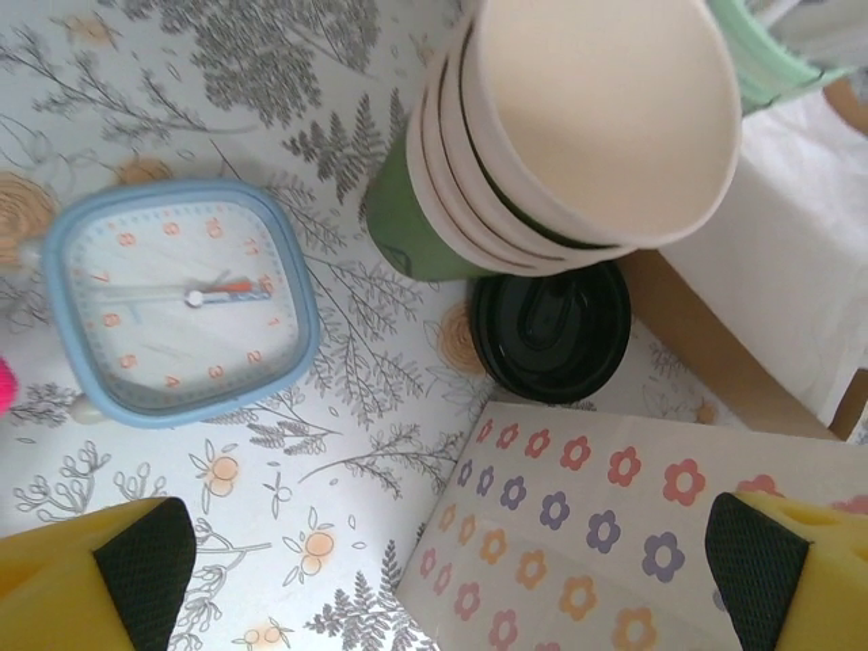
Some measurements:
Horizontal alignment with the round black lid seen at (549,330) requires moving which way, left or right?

right

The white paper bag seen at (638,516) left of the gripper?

no

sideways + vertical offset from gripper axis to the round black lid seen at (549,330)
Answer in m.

0.059 metres to the right / 0.057 metres down

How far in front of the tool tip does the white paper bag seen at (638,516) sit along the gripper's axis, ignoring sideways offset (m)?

0.057 metres

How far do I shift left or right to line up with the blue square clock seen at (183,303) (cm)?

10.2 centimetres to the left

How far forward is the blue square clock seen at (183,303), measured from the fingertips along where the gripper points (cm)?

12.0 centimetres

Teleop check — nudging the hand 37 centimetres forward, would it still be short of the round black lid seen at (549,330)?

no

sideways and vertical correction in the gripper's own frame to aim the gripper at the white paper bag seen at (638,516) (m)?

0.062 metres to the right / 0.057 metres down

